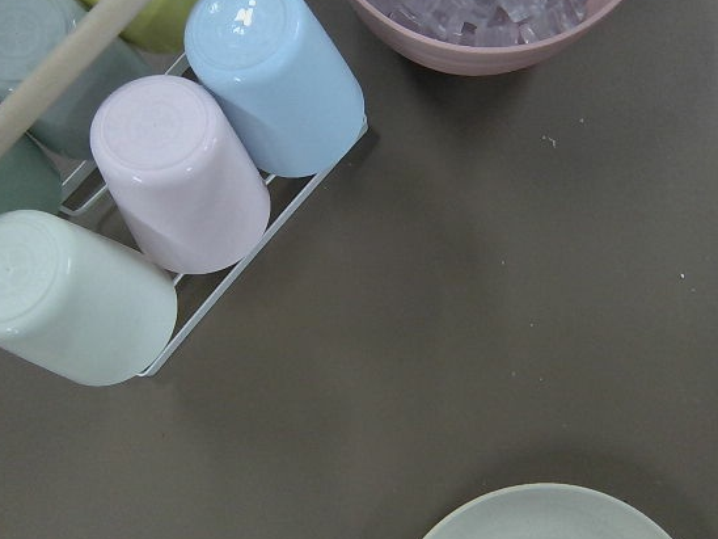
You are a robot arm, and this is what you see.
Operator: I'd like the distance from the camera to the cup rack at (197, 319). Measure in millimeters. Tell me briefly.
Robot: I'd estimate 406 millimetres.
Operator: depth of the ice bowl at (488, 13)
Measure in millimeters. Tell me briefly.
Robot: Depth: 384 millimetres.
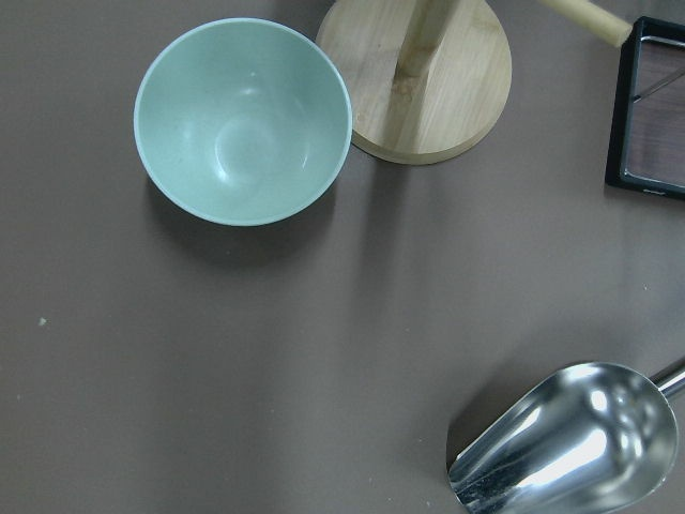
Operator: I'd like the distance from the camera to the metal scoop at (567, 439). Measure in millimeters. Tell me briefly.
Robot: I'd estimate 334 millimetres.
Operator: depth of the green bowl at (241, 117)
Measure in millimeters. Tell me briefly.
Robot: Depth: 357 millimetres.
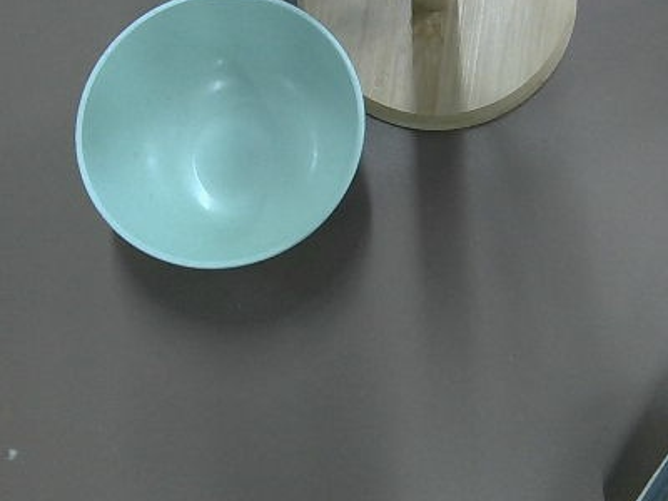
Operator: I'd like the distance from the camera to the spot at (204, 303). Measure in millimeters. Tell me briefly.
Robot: I'd estimate 407 millimetres.
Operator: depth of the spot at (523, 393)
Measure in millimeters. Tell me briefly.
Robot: Depth: 382 millimetres.
